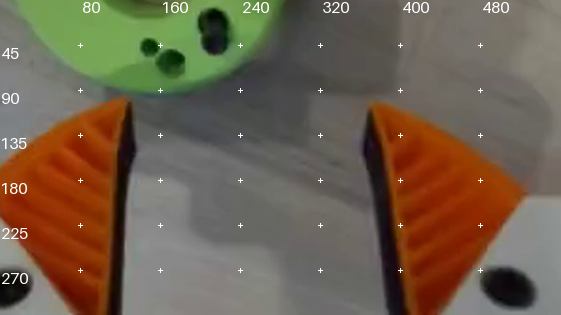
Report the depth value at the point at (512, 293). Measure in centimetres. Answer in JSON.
{"answer_cm": 12.2}
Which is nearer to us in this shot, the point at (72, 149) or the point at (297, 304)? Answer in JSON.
{"answer": "point at (72, 149)"}
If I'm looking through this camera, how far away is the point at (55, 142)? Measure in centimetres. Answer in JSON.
{"answer_cm": 15.2}
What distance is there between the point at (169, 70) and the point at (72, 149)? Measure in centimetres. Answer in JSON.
{"answer_cm": 8.2}
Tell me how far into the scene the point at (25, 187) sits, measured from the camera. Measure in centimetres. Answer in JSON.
{"answer_cm": 13.9}
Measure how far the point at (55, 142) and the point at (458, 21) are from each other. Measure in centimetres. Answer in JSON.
{"answer_cm": 14.7}
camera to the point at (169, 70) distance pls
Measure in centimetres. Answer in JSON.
{"answer_cm": 22.7}
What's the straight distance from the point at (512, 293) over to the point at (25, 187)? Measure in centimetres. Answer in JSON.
{"answer_cm": 9.5}
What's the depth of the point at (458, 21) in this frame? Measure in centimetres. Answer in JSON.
{"answer_cm": 23.9}
